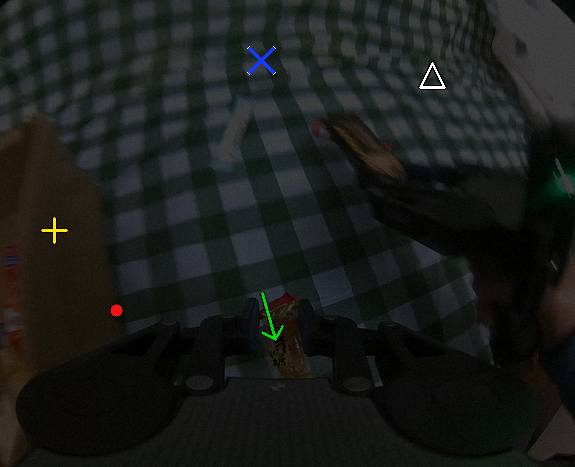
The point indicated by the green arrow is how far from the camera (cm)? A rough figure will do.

14

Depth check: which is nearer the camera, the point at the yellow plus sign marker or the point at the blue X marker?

point at the yellow plus sign marker

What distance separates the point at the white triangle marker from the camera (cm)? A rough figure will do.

40

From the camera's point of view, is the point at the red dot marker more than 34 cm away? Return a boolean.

False

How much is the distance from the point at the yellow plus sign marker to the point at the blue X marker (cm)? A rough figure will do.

37

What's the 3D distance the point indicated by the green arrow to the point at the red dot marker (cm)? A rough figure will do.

17

